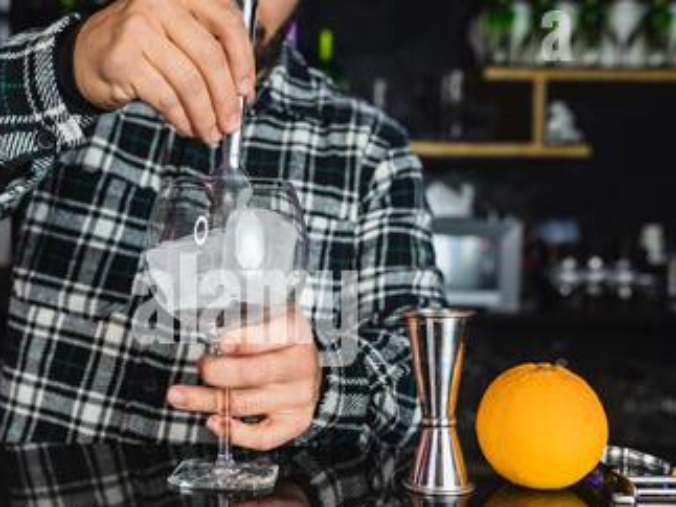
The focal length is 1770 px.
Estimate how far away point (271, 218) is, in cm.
105.2
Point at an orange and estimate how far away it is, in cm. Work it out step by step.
Pixel: (541, 426)
Endpoints: (482, 401), (601, 453)
Size in the image = √((601 - 482)² + (453 - 401)²) = 130 px
Real size ≈ 8.1 cm
Distance = focal length × real size / size in the image = 1770 × 8.1 / 130 = 110.3 cm
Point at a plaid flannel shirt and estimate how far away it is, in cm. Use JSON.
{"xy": [105, 214], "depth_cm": 152.4}
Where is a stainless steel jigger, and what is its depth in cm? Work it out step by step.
Pixel: (438, 401)
Endpoints: (438, 309), (440, 495)
Size in the image = √((440 - 438)² + (495 - 309)²) = 186 px
Real size ≈ 11.5 cm
Distance = focal length × real size / size in the image = 1770 × 11.5 / 186 = 109.4 cm
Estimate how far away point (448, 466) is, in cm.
109.5
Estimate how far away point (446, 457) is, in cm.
109.6
